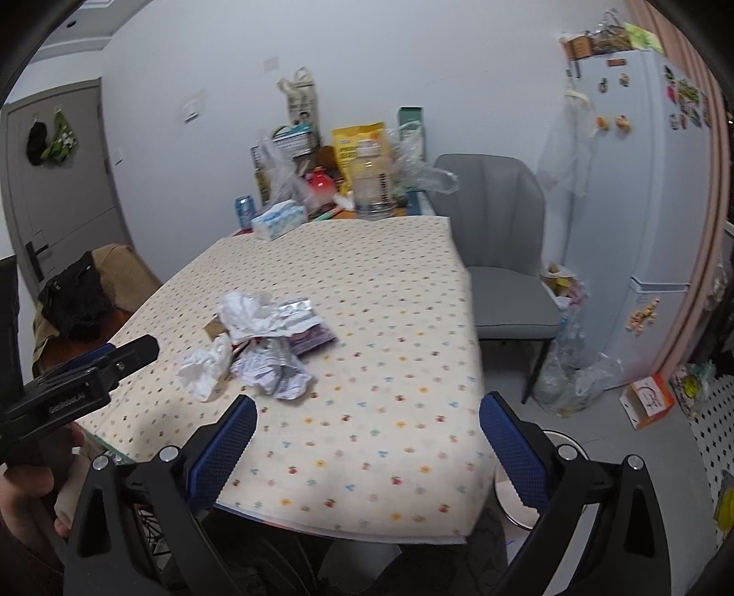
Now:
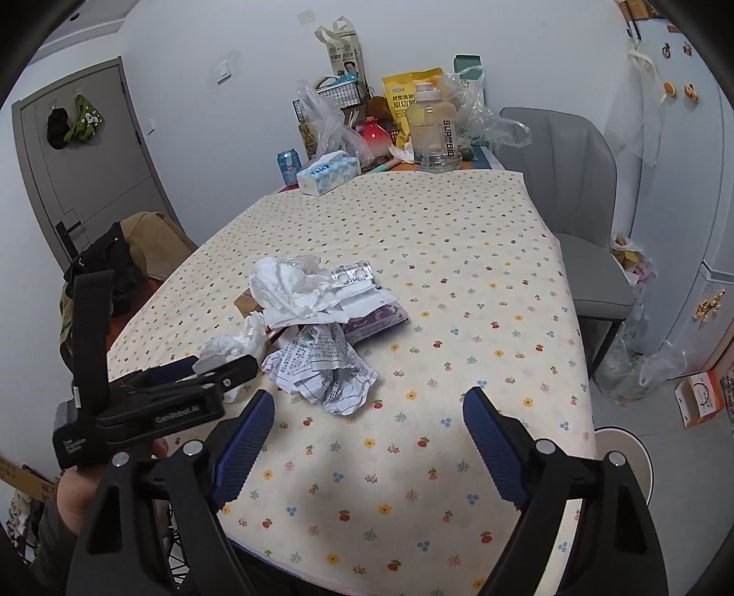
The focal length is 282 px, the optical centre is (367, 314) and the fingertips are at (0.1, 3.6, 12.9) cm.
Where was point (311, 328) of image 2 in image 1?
[266, 340]
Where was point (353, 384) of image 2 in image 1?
[295, 379]
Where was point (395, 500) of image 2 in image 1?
[327, 457]
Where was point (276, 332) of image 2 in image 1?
[240, 347]
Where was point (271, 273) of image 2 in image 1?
[237, 303]
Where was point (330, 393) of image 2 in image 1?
[279, 385]
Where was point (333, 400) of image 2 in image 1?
[281, 390]
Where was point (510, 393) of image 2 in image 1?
[410, 384]
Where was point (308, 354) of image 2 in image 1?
[264, 358]
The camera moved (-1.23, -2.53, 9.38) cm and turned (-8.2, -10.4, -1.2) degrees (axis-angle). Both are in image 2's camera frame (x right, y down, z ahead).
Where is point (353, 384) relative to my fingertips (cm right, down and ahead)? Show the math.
Same point in image 1: (295, 379)
Lens distortion: small
Without the rotation = (295, 379) rotated by (8.2, 10.4, 1.2) degrees = (348, 335)
Disparity in y = 335 - 384 = -49 px
Pixels from centre = 335 - 314 = 21 px
Depth = (focal length · move down - pixels from centre · move ahead) / disparity = (282 · (-2.53) - 21 · 9.38) / (-49) = (-713.46 - 196.98) / (-49) = -910.44 / (-49) = 18.6 cm
Right of the camera = (x - centre x) · depth / focal length = (353 - 367) · 18.6 / 282 = -0.9 cm
Down from the camera = (y - centre y) · depth / focal length = (384 - 314) · 18.6 / 282 = 4.6 cm
From the fingertips = (right, down, depth) - fingertips = (-0.9, 4.6, 18.6) - (0.1, 3.6, 12.9) = (-1.0, 1.0, 5.7) cm
Would the fingertips close on that exact spot? no
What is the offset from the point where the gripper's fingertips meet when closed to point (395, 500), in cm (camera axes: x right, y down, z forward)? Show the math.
Same point in image 1: (327, 457)
Lens distortion: too large to triangulate
Estimated depth ≈ 14.9 cm
Right of the camera ≈ 1.8 cm
Down from the camera ≈ 11.7 cm
From the fingertips = (right, down, depth) - fingertips = (1.8, 11.7, 14.9) - (0.1, 3.6, 12.9) = (1.7, 8.1, 2.0) cm
Would the fingertips close on that exact spot? no
